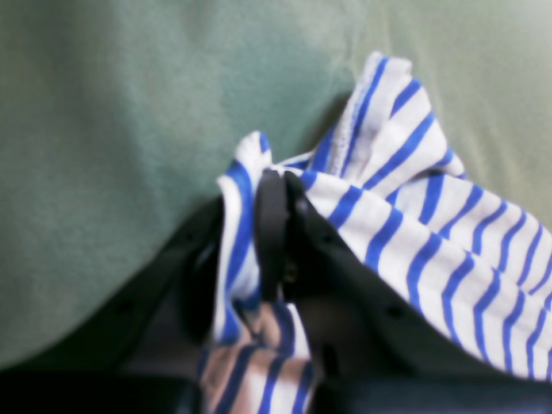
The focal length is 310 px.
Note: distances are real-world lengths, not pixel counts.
- What distance is there between pixel 424,295 and pixel 122,230?
- Roughly 14.5 cm in a straight line.
- Camera-to-pixel 18,184 range?
- It's 9.9 cm away.
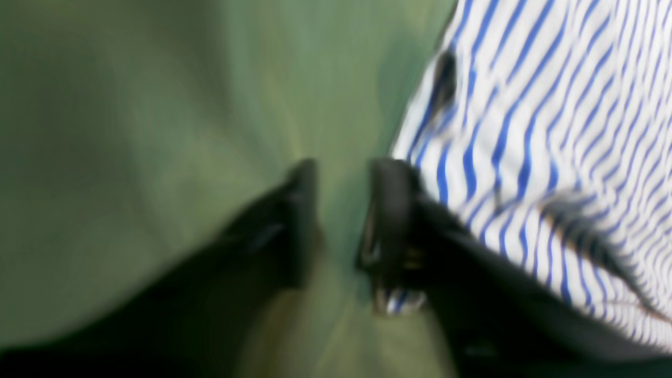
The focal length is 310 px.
- What distance is there between pixel 300,32 and pixel 60,238?
- Roughly 13.0 cm in a straight line.
- Camera-to-pixel 298,364 range?
- It's 16.0 cm away.
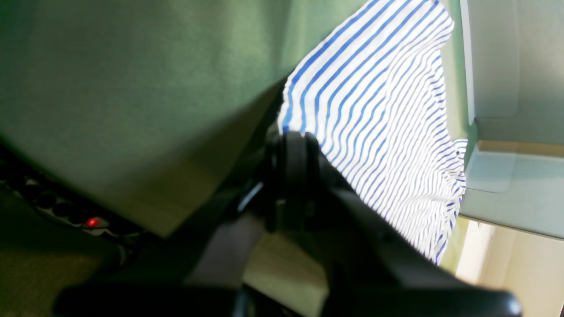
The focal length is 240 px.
- What distance is there between pixel 372,31 and pixel 558,297?
- Roughly 160.9 cm in a straight line.
- Camera-to-pixel 128,113 range?
- It's 15.1 cm away.
